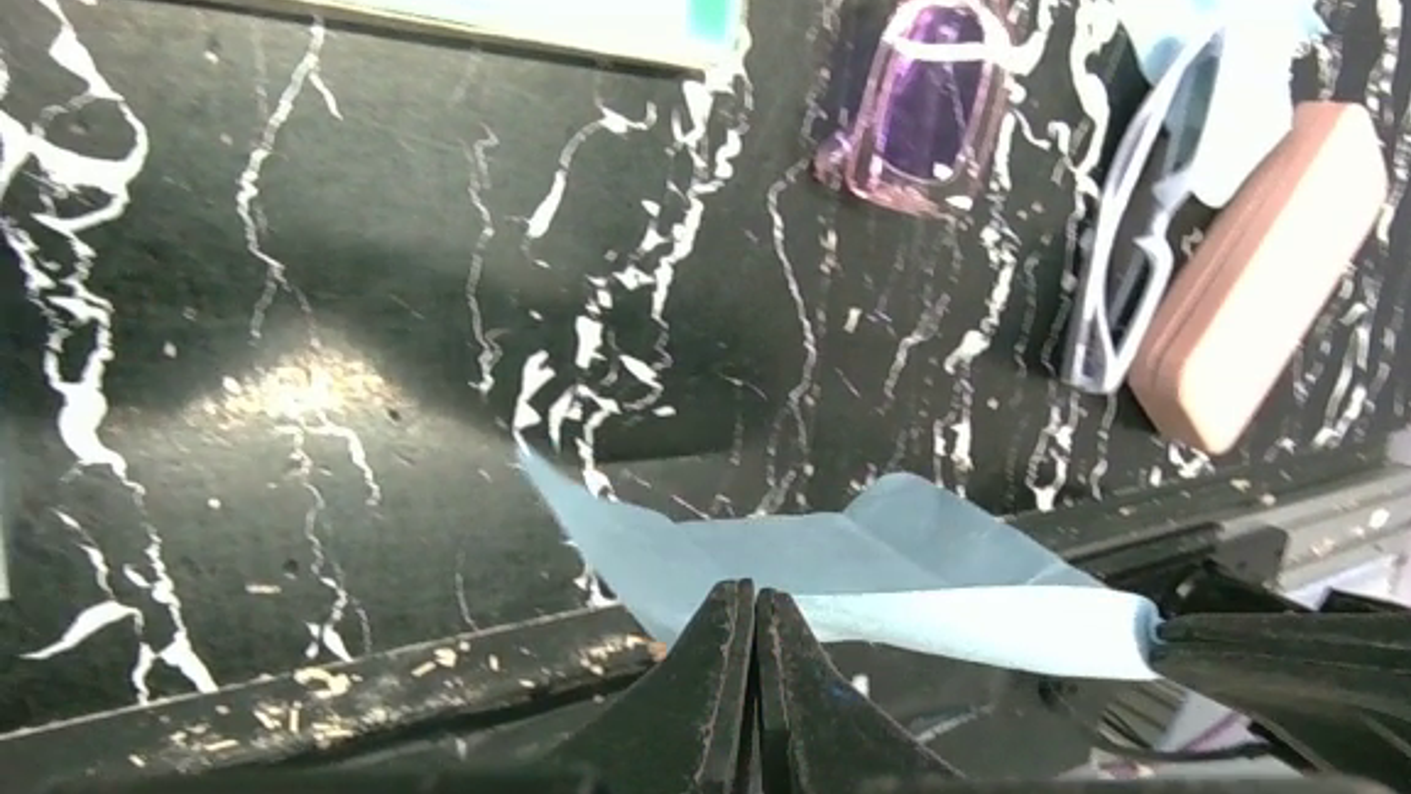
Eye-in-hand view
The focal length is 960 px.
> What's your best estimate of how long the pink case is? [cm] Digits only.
17
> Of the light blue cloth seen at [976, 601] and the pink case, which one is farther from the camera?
pink case
